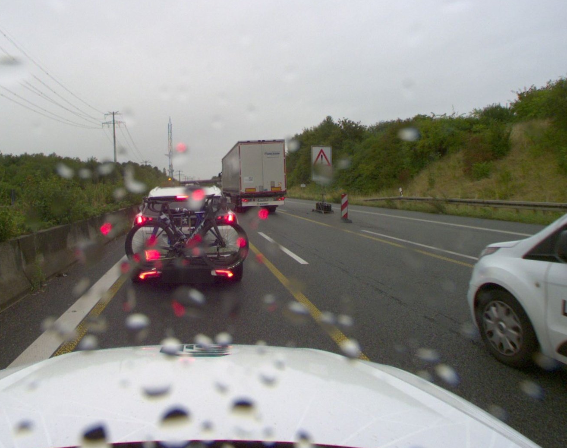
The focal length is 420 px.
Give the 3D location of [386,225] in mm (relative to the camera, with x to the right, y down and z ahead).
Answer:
(3650, -30, 17150)

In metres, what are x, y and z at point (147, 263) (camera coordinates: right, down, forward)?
(-1.86, 0.54, 5.51)

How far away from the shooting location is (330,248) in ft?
35.0

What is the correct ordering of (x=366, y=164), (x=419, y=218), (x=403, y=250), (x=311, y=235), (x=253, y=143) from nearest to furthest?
(x=403, y=250) < (x=311, y=235) < (x=419, y=218) < (x=253, y=143) < (x=366, y=164)

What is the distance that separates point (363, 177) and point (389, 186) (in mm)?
5496

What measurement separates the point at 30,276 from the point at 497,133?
107ft

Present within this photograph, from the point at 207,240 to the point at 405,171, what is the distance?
33663 mm

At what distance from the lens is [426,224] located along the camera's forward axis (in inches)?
685

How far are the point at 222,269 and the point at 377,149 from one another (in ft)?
135

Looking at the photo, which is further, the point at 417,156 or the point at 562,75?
the point at 417,156

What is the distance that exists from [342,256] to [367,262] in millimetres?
797

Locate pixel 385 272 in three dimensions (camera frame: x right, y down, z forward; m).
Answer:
(1.65, 0.79, 7.96)

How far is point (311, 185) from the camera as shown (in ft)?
212

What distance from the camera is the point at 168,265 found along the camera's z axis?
5487 millimetres

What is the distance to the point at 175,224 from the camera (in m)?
5.78

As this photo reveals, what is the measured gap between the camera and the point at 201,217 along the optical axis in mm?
5847

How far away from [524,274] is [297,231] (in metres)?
10.8

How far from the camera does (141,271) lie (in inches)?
214

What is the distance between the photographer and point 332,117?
225ft

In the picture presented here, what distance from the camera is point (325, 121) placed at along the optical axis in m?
68.9

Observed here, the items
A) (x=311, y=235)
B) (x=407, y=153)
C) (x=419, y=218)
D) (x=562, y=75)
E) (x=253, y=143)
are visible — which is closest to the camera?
(x=311, y=235)

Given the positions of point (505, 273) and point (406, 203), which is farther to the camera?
point (406, 203)

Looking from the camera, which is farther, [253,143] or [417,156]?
[417,156]
